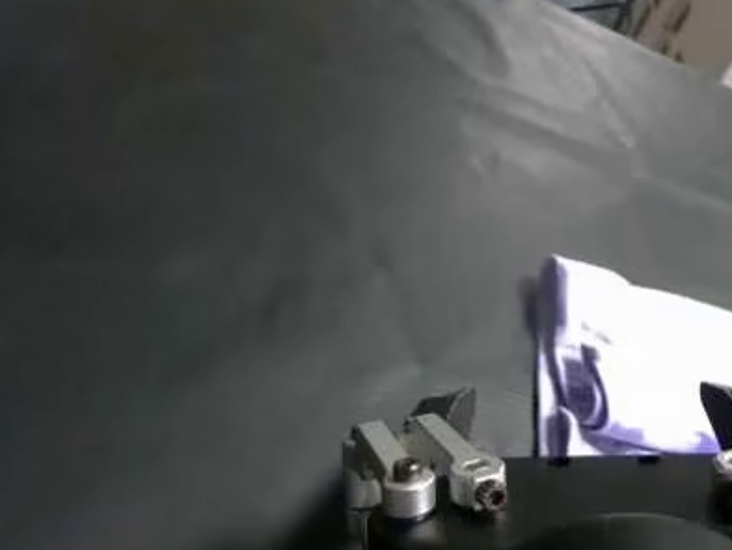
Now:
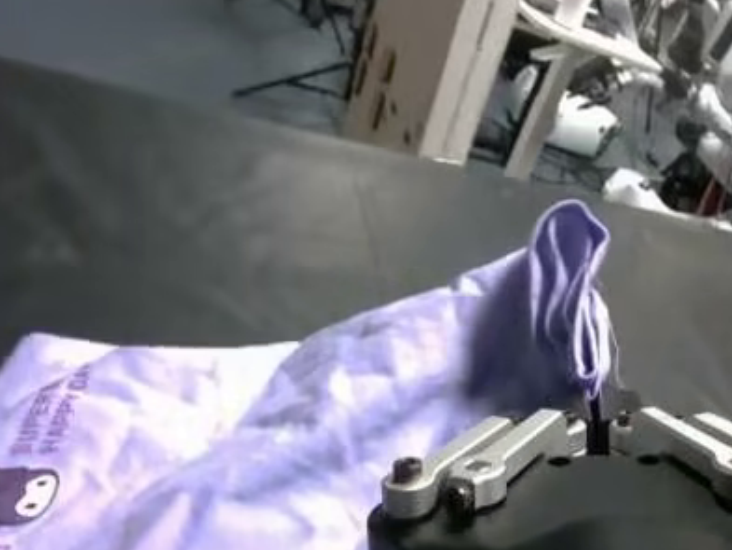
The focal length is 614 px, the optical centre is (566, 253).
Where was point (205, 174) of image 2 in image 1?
[685, 120]
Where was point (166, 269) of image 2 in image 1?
[691, 199]
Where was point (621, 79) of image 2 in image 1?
out of view
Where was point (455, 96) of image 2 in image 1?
out of view
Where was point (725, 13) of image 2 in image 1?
out of view
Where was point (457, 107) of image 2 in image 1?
out of view
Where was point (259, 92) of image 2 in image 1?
hidden
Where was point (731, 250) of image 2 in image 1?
out of view
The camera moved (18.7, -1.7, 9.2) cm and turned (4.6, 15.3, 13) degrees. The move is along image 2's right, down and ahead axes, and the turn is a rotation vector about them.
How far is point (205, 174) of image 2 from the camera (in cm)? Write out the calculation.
Match in image 1: (685, 120)
Lens distortion: small
Corrected for the turn = (685, 120) rotated by (-4.6, -15.3, -13) degrees = (494, 167)
Disparity in x = 494 − 205 = 289 px
Pixels from centre = 494 − 566 = -72 px
Depth = (focal length × move right − pixels from centre × move ahead) ÷ disparity = (614 × 18.7 − (-72) × 9.2) ÷ 289 = (11481.8 − (-662.4)) ÷ 289 = 12144.2 ÷ 289 = 42.0 cm
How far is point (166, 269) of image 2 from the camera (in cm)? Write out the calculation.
Match in image 1: (691, 199)
Lens distortion: small
Corrected for the turn = (691, 199) rotated by (-4.6, -15.3, -13) degrees = (517, 241)
Disparity in x = 517 − 166 = 351 px
Pixels from centre = 517 − 566 = -49 px
Depth = (focal length × move right − pixels from centre × move ahead) ÷ disparity = (614 × 18.7 − (-49) × 9.2) ÷ 351 = (11481.8 − (-450.8)) ÷ 351 = 11932.6 ÷ 351 = 34.0 cm
